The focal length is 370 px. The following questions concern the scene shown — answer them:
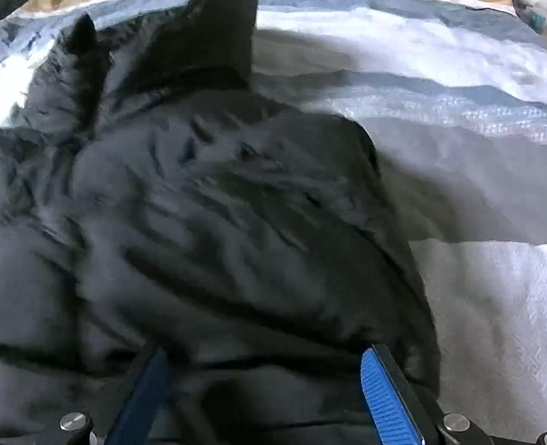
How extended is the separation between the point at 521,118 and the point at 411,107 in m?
0.149

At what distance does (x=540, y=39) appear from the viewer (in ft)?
2.141

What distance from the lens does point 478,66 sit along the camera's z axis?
0.453m

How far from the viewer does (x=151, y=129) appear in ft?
0.825

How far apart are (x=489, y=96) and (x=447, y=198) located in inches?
9.03

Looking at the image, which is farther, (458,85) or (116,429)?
(458,85)

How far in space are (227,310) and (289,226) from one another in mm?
43

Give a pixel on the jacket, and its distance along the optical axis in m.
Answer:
[168, 218], 0.137 m

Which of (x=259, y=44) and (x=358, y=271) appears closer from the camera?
(x=358, y=271)

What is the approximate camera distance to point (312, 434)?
3.77 inches

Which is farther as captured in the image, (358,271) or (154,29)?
(154,29)

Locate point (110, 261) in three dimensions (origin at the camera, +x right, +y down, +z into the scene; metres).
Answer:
(-0.059, 0.013, 0.122)

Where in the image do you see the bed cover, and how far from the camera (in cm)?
(522, 218), 25.4 cm

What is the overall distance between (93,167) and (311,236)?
19.1 centimetres

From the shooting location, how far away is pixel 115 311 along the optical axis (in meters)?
0.115

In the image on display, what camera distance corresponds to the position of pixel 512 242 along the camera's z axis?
0.783ft

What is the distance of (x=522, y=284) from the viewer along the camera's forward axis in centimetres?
21.4

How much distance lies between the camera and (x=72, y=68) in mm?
321

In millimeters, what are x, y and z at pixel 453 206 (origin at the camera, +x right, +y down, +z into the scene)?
(142, -15, 265)
